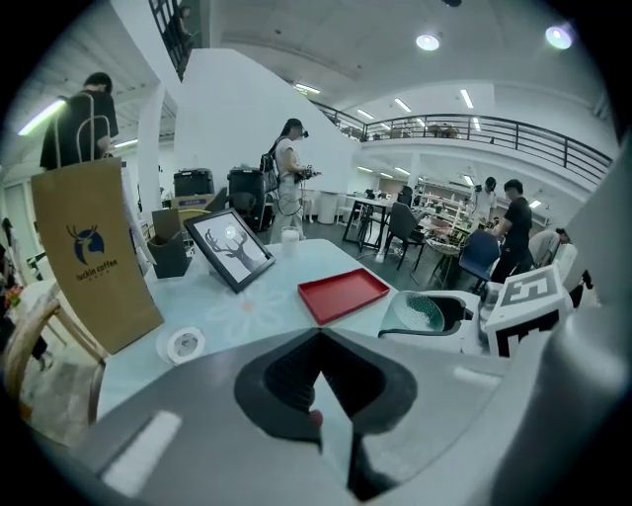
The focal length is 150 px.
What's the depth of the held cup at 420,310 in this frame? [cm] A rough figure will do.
18 cm
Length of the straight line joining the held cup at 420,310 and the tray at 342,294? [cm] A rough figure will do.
17 cm
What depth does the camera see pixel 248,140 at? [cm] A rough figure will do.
212 cm
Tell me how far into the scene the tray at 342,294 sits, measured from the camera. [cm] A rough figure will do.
32 cm
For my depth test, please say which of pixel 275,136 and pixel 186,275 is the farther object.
pixel 275,136
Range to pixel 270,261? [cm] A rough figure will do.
39 cm
